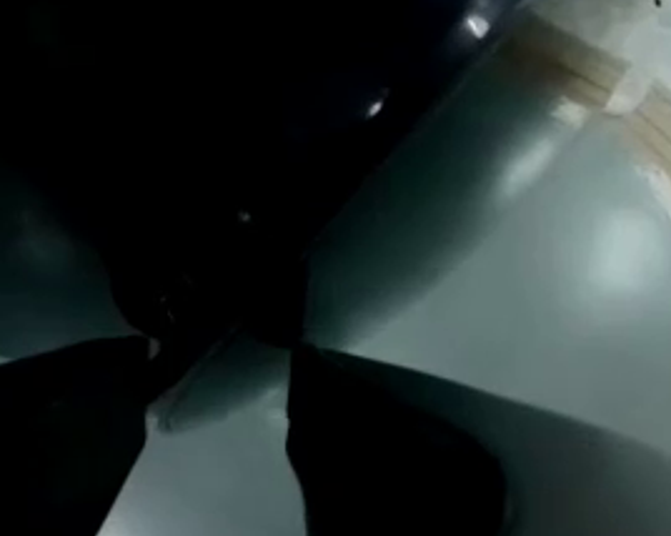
* **the spot at column 219, row 517 range from camera:** 60.9 cm
* **depth of the spot at column 532, row 301:** 63.1 cm
* **d(the spot at column 532, row 301, the spot at column 281, row 512):** 53.0 cm
* **depth at the spot at column 281, row 512:** 62.8 cm
* **camera depth of the spot at column 171, row 489:** 61.0 cm
